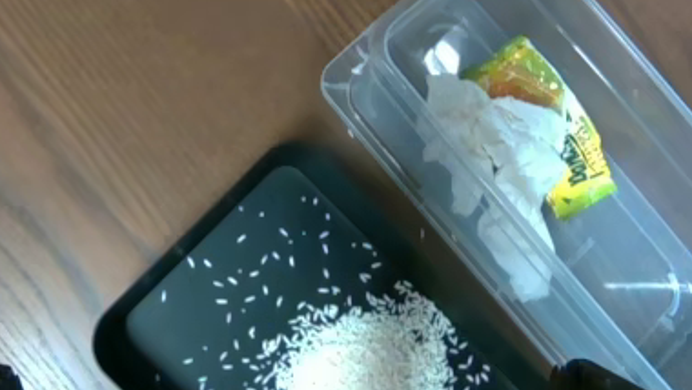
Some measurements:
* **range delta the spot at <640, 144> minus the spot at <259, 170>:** 2.6 inches
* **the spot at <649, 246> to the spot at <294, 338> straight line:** 11.0 inches
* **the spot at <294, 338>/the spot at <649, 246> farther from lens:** The spot at <649, 246>
